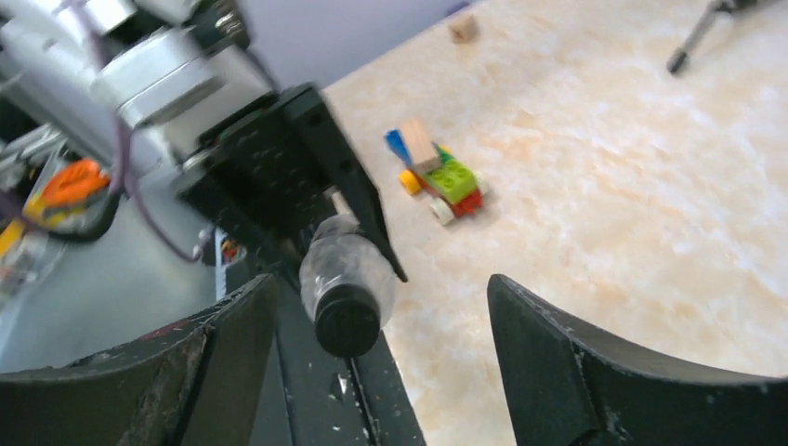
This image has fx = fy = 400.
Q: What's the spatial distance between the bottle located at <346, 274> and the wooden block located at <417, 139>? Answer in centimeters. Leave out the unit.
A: 23
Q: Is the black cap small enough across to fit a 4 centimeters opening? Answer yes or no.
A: Yes.
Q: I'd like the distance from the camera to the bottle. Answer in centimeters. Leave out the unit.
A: 20
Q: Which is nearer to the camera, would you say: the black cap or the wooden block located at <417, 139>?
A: black cap
